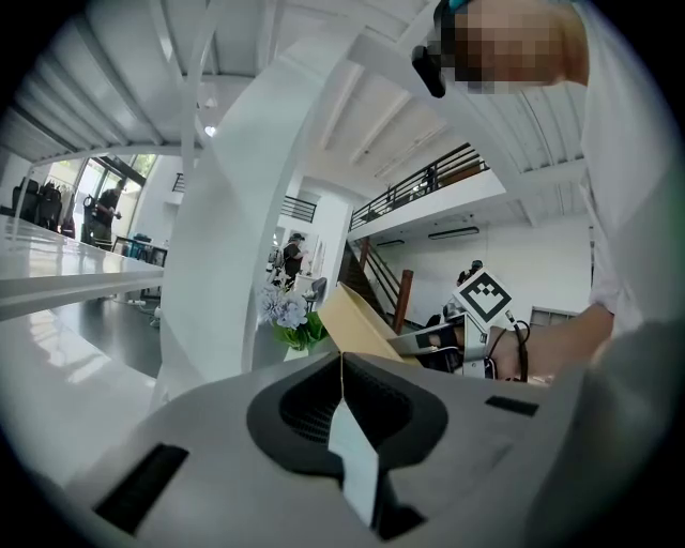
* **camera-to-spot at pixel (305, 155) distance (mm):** 5123
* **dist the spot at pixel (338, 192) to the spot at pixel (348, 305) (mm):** 6227
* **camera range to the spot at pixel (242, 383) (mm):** 63
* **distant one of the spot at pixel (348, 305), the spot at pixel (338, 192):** spot at pixel (338, 192)
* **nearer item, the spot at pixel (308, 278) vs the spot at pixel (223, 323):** spot at pixel (223, 323)
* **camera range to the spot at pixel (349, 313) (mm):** 164
